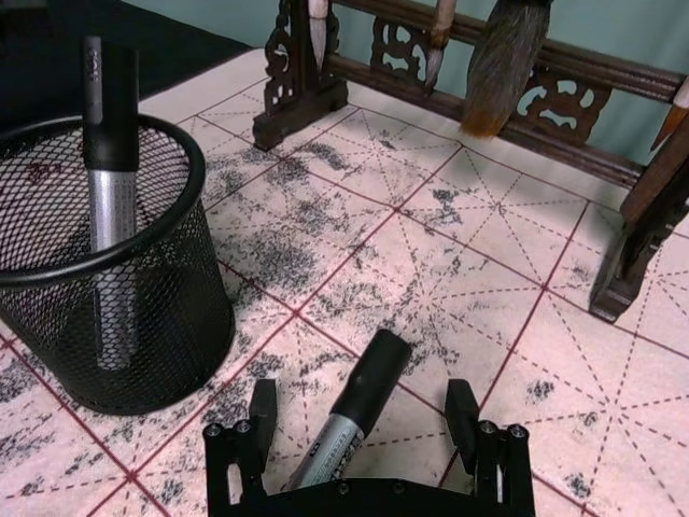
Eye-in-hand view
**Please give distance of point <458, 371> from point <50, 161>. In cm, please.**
~20.9 centimetres.

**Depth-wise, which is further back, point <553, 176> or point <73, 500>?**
Point <553, 176>.

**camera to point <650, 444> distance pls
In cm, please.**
~18.5 centimetres.

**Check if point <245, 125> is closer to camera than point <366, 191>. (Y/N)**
N.

